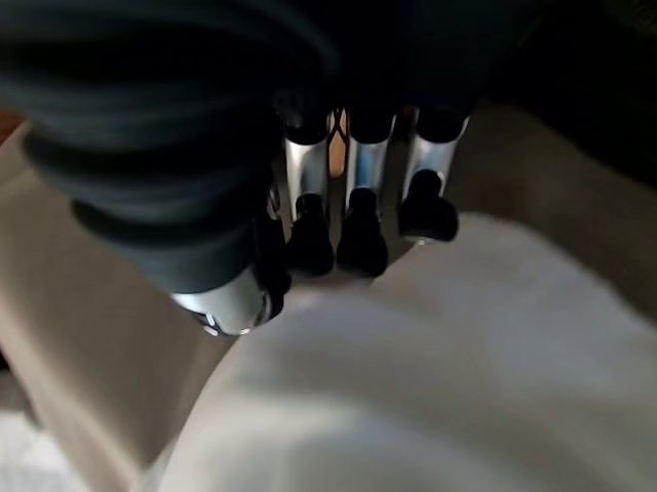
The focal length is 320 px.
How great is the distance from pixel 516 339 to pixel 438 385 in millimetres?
45

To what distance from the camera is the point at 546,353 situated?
148mm

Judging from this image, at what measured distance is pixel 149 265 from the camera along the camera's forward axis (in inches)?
2.85

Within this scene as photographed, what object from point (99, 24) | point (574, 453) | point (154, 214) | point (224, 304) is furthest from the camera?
point (574, 453)

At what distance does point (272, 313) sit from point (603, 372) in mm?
147

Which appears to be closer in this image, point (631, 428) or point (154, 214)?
point (154, 214)

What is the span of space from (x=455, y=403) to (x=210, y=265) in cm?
12.0

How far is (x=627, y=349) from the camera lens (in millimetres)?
144

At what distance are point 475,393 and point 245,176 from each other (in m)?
0.135

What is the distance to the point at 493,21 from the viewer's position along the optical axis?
62 millimetres

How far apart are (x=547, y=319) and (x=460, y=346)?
1.78 inches

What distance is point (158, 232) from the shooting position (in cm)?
6.7

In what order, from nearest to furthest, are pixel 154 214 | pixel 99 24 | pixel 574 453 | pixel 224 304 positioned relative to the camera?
pixel 99 24 → pixel 154 214 → pixel 224 304 → pixel 574 453

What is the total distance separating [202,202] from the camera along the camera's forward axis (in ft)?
0.209

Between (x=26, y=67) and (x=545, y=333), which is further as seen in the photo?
(x=545, y=333)

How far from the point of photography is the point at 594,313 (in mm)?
154

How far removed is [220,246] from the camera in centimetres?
7.3

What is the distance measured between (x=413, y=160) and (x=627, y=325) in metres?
0.130

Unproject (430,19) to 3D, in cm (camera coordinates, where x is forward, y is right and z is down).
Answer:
(6.1, 2.2, -4.5)

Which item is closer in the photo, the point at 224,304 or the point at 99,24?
the point at 99,24

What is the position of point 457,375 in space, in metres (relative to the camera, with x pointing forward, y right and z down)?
(0.145, 0.064, 0.051)

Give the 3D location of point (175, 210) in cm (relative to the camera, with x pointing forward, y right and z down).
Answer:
(6.3, -2.7, -1.0)

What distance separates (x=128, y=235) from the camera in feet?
0.216
